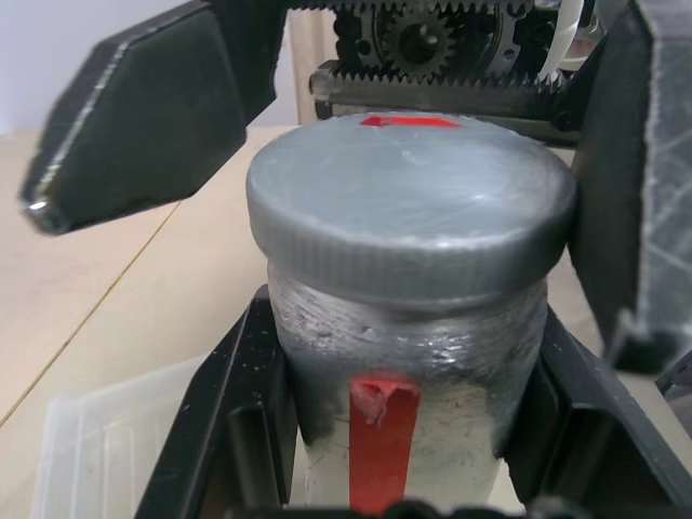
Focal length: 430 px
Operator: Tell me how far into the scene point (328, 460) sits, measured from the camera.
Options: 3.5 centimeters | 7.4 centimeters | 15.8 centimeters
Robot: 7.4 centimeters
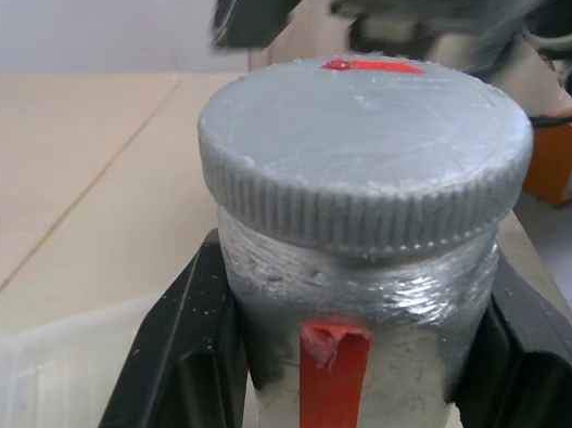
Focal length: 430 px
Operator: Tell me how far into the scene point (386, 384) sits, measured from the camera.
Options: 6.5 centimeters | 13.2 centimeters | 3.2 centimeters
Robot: 6.5 centimeters
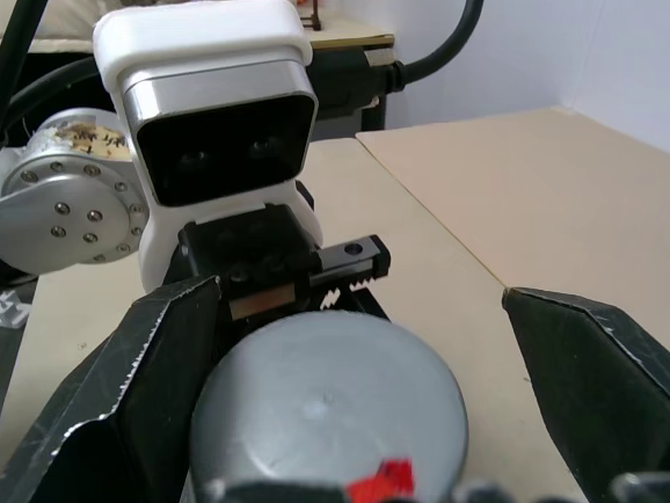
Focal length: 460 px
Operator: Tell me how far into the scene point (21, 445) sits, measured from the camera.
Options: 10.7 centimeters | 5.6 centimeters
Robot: 5.6 centimeters
